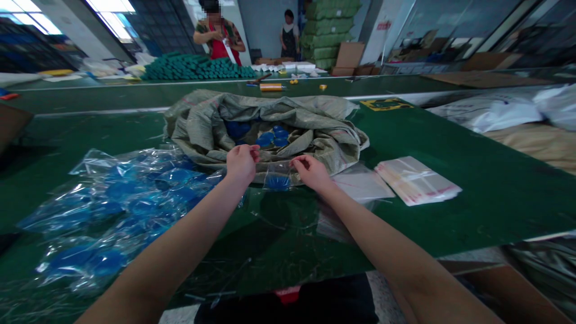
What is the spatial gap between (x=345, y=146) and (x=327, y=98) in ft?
1.449

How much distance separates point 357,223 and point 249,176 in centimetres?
24.8

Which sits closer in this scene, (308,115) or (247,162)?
(247,162)

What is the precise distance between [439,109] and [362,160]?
0.945 meters

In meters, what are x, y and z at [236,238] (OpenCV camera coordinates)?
(-0.118, 0.212, 0.298)

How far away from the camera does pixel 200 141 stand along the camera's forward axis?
43.8 cm

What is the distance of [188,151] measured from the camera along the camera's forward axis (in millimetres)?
425

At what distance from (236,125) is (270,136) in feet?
0.597

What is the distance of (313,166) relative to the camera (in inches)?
12.55

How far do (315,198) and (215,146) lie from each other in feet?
1.284

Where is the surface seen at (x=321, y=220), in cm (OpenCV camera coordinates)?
(6.9, 17.8, 33.1)

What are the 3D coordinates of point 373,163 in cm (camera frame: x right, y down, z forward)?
(27.4, -0.2, 47.3)

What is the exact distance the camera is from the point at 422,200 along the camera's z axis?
1.101ft

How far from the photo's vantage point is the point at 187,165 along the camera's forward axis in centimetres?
44.0

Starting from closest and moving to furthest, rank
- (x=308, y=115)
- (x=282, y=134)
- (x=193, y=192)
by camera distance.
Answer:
(x=193, y=192), (x=308, y=115), (x=282, y=134)

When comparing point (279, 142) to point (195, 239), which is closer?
point (195, 239)

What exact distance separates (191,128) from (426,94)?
4.858ft

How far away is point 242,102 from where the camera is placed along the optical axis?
0.605m

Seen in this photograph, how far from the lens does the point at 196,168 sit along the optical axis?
45.8 cm

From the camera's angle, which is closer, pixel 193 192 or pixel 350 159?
pixel 193 192

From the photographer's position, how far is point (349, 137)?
434mm

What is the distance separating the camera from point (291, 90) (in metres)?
1.130

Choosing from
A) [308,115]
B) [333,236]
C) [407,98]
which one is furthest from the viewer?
[407,98]
